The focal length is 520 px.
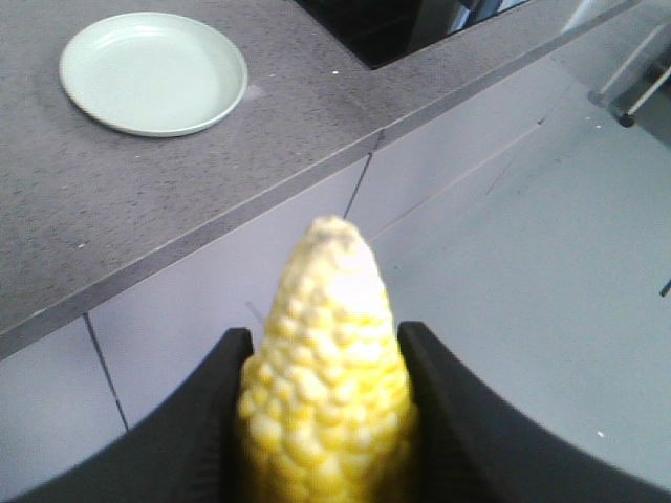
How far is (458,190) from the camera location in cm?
127.4

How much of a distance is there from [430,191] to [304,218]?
17.88 inches

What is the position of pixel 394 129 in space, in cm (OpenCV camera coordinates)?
(9.1, -12.9, 66.4)

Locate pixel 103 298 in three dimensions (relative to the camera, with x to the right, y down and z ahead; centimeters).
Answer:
(-20.5, 6.4, 48.2)

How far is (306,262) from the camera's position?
96 millimetres

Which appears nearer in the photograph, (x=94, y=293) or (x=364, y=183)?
(x=94, y=293)

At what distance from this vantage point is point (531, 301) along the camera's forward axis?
156.2cm

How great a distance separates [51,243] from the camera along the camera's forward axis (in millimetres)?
469

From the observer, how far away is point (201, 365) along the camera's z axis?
10.1cm

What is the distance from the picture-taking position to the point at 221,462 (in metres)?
0.086

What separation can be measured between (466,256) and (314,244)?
1.569 metres

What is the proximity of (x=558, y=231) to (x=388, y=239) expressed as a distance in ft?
2.892

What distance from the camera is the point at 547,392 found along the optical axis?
1.405 meters

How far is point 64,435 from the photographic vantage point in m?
0.673

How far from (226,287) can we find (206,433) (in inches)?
23.99

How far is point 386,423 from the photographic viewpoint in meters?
0.090

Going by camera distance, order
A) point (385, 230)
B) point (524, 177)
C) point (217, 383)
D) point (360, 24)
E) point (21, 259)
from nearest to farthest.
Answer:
point (217, 383) → point (21, 259) → point (360, 24) → point (385, 230) → point (524, 177)

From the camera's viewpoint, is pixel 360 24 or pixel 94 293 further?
pixel 360 24

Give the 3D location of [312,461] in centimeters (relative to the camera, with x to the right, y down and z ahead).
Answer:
(-0.2, 3.8, 8.6)

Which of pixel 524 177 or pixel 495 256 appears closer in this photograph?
pixel 495 256

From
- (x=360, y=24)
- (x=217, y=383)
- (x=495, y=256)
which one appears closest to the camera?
(x=217, y=383)

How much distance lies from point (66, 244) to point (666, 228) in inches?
79.14

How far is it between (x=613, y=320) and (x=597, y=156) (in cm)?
70.5
